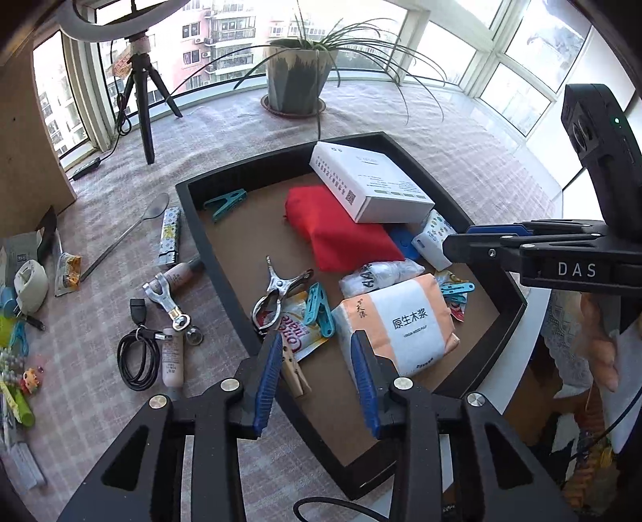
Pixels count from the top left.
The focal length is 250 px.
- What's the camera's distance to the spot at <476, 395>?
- The spot at <476, 395> lies at roughly 6 centimetres from the camera.
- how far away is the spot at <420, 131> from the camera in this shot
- The spot at <420, 131> sits 48 centimetres from the camera.
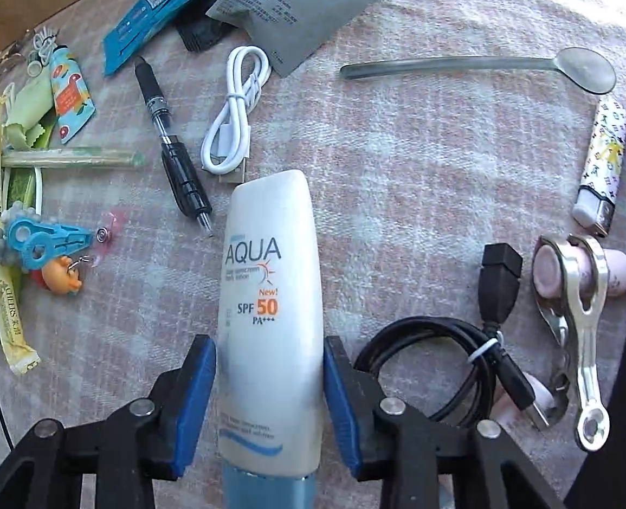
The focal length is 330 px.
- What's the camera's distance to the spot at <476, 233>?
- The spot at <476, 233> lies at roughly 13 centimetres from the camera.
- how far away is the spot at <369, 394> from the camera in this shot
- The spot at <369, 394> sits 9 centimetres from the camera.
